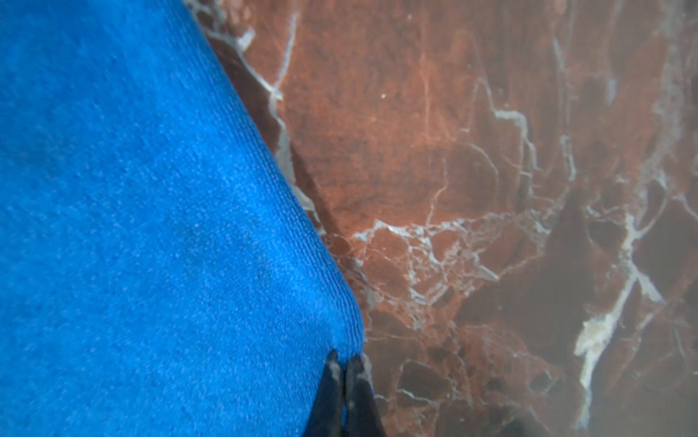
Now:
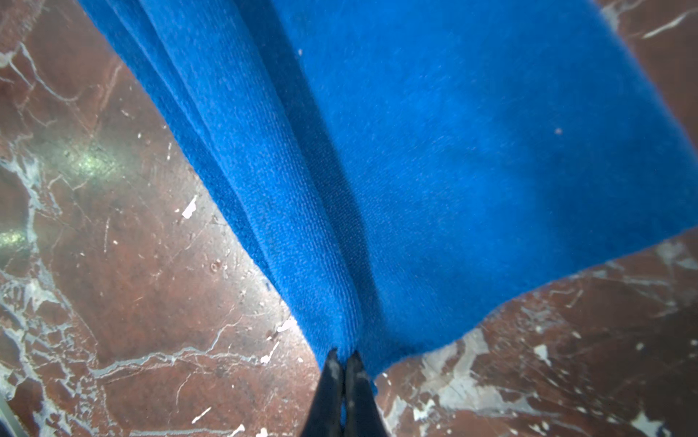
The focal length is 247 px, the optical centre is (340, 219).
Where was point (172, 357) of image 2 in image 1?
out of view
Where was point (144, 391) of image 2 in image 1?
out of view
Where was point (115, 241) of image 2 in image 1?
out of view
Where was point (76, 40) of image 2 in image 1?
out of view
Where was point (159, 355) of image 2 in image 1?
out of view
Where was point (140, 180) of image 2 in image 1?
out of view
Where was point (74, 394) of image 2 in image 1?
out of view
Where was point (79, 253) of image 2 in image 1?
out of view
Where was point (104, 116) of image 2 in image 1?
out of view
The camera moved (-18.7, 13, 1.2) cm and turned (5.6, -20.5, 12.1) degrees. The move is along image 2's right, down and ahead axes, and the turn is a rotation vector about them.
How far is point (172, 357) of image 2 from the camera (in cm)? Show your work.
Match in image 1: out of view, so can't triangulate
Estimated depth ≈ 13.6 cm
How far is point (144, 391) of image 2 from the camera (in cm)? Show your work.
Match in image 1: out of view, so can't triangulate
Estimated depth ≈ 14.1 cm
